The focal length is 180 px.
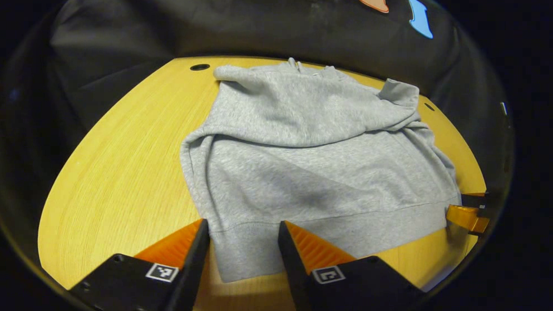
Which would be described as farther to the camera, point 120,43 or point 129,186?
point 120,43

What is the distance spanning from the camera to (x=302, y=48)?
468mm

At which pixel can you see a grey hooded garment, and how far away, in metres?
[313,161], 0.205 metres

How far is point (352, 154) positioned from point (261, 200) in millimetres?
138

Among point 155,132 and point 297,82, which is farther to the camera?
point 297,82

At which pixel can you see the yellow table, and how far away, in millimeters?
[124,172], 152 millimeters

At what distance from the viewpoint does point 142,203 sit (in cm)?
13.4

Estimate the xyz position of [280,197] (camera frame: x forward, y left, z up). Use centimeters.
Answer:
(16.3, -0.4, -4.5)

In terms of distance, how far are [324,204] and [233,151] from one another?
0.11 metres

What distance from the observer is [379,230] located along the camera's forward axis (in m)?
0.14

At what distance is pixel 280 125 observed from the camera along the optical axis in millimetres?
220

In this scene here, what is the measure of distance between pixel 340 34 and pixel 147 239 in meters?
0.69

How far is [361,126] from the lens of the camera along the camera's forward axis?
9.81 inches

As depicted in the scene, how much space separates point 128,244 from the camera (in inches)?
3.98

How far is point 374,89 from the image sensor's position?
0.36 metres

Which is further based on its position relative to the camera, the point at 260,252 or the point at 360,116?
the point at 360,116

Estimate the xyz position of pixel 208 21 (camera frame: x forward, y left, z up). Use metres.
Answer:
(0.347, 0.171, 0.444)

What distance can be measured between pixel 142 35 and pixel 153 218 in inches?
23.71

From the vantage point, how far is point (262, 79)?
0.756ft
